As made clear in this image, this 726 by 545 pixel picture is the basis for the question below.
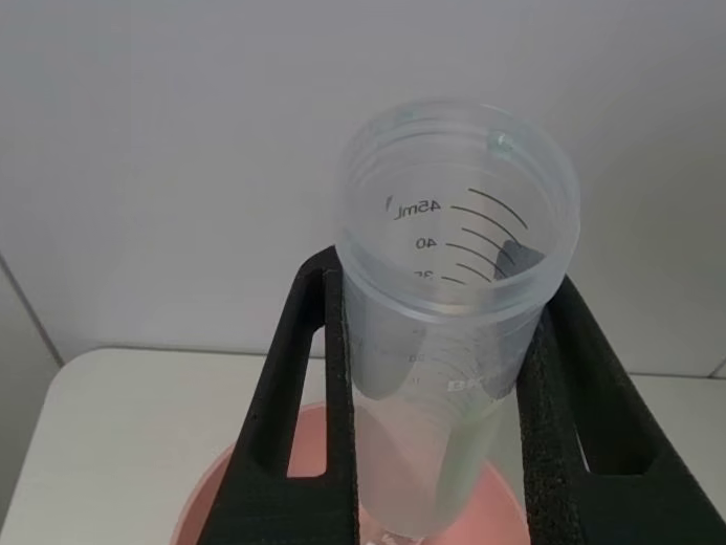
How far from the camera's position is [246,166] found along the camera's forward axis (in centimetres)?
28.3

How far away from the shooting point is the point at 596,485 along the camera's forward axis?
75mm

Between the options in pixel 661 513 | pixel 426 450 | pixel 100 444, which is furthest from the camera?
pixel 100 444

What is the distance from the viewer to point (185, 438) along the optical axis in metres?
0.374

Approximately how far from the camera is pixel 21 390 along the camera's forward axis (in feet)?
1.478

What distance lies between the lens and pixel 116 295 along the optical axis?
358mm

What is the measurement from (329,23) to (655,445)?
0.623 ft

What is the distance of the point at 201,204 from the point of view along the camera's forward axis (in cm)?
30.1

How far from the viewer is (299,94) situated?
0.254 meters

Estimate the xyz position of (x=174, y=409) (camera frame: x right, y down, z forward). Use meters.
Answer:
(-0.107, 0.078, 0.383)

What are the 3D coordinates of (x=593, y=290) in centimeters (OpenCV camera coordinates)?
(12.0, 1.0, 34.9)

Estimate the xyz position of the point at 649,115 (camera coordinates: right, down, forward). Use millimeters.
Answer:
(110, -60, 258)

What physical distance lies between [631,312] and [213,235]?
0.224 m

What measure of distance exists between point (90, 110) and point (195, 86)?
44 mm

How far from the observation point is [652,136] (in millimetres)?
266

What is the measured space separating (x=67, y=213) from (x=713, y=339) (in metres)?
0.351

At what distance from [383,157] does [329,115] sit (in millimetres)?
154

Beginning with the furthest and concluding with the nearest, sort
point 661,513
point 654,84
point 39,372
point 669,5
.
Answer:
point 39,372
point 654,84
point 669,5
point 661,513

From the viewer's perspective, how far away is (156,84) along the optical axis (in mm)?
252

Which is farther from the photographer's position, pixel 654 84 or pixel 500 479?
pixel 500 479

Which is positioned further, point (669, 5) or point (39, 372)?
point (39, 372)

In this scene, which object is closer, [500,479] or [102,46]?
[102,46]

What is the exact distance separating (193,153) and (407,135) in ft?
0.599
